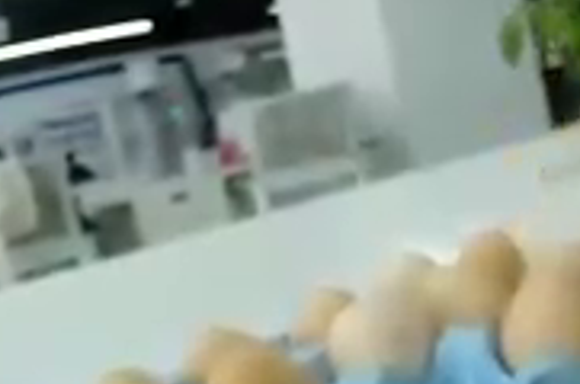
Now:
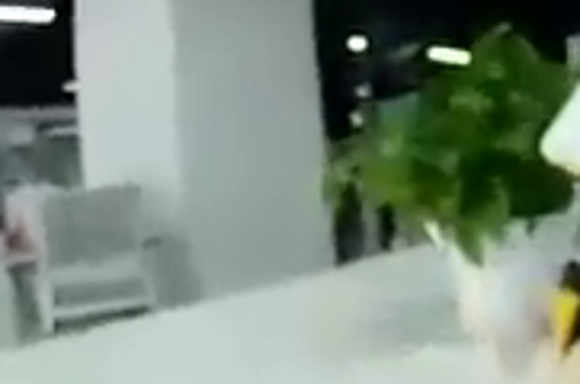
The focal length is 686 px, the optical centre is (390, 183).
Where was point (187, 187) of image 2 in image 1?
[398, 83]
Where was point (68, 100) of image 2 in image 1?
[273, 23]
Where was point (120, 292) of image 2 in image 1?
[332, 186]
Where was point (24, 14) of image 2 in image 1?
out of view
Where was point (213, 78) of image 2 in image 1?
out of view
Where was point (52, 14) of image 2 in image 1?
out of view
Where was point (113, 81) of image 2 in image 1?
out of view
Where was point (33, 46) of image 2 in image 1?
out of view
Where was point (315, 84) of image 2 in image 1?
out of view
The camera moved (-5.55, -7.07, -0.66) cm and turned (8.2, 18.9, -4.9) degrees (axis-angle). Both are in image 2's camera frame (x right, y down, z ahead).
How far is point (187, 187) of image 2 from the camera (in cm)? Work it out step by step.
In image 1: (398, 83)
Lens distortion: too large to triangulate
Depth ≈ 330.5 cm
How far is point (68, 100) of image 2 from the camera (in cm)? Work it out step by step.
In image 1: (273, 23)
Lens distortion: too large to triangulate
Depth ≈ 483.1 cm
